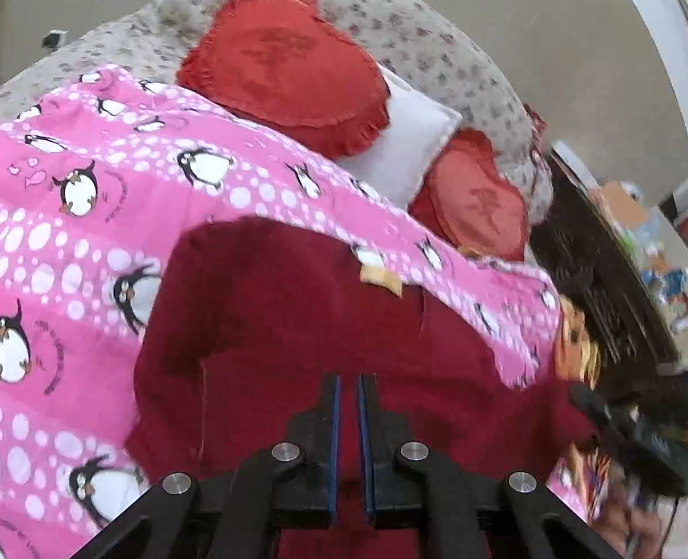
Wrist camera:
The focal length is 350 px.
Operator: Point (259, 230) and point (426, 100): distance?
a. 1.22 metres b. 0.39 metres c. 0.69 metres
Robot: c. 0.69 metres
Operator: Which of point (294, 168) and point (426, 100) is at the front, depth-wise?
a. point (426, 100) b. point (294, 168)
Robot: b. point (294, 168)
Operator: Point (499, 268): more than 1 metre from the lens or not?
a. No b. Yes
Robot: a. No
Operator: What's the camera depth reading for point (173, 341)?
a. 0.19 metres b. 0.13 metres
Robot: a. 0.19 metres
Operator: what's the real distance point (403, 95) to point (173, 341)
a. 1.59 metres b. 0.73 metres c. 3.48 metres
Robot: b. 0.73 metres
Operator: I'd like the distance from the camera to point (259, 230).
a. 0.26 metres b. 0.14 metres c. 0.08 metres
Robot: a. 0.26 metres
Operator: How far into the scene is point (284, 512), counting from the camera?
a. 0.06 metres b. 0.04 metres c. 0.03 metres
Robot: a. 0.06 metres
